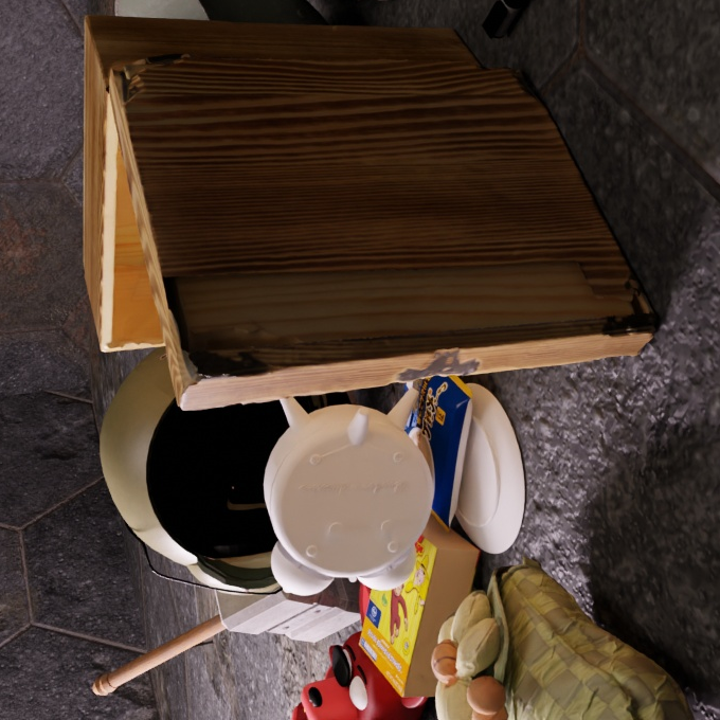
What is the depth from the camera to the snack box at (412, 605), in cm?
81.2
